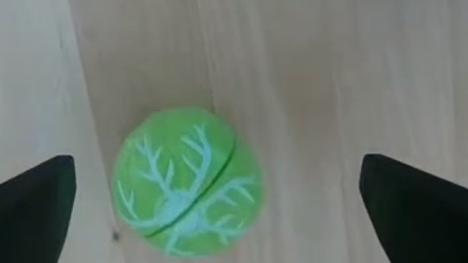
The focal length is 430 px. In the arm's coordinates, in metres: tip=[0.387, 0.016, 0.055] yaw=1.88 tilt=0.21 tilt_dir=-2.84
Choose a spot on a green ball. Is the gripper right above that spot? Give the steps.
Green ball: pixel (187, 197)
Spot straight below the gripper: (216, 154)
Error right in the picture ≈ -0.009 m
Error up in the picture ≈ -0.013 m
Picture right, in the arm's axes = (cos(yaw), sin(yaw)) = (cos(1.88), sin(1.88)) = (-0.304, 0.953)
Picture up, in the arm's axes = (-sin(yaw), cos(yaw)) = (-0.953, -0.304)
Move = error right · picture right + error up · picture up = -0.009 · (-0.304, 0.953) + (-0.013) · (-0.953, -0.304) = (0.015, -0.005) m
New position = tip + move = (0.387, 0.016) + (0.015, -0.005) = (0.402, 0.011) m
Length of the move = √(0.015² + (-0.005)²) = 0.016 m
Lined up (within 0.02 m)? 0.016 < 0.02, so yes
